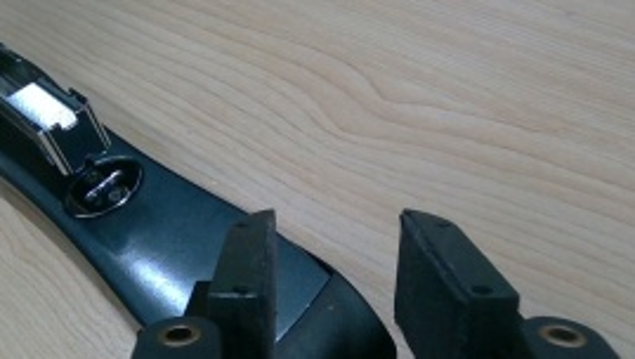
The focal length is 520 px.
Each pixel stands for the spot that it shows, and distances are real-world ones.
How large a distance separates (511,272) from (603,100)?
0.304 ft

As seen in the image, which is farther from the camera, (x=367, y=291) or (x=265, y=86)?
(x=265, y=86)

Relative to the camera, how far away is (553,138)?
19.4 centimetres

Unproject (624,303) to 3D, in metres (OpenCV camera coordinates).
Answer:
(0.087, 0.035, 0.147)

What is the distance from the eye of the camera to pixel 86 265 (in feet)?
0.554

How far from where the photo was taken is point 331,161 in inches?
7.64

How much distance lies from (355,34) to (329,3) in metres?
0.032

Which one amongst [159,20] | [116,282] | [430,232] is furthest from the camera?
[159,20]

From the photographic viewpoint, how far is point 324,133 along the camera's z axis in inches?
8.07

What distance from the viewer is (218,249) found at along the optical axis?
0.152 m

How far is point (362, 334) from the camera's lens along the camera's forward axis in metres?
0.134

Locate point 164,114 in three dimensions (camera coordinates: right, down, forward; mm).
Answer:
(-66, -28, 221)

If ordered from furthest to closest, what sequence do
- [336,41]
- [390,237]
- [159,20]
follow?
1. [159,20]
2. [336,41]
3. [390,237]

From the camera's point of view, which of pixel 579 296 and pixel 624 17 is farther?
pixel 624 17

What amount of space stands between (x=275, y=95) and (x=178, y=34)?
0.076 m

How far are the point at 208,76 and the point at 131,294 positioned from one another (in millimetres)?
123

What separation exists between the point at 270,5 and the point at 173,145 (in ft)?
0.351

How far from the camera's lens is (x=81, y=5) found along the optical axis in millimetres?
293

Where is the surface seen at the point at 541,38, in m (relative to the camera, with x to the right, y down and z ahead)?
(0.099, -0.062, 0.236)

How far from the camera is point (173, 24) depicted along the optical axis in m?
0.270

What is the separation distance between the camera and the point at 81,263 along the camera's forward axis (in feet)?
0.557

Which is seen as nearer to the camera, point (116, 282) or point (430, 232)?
point (430, 232)

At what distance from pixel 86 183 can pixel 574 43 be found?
0.208 meters
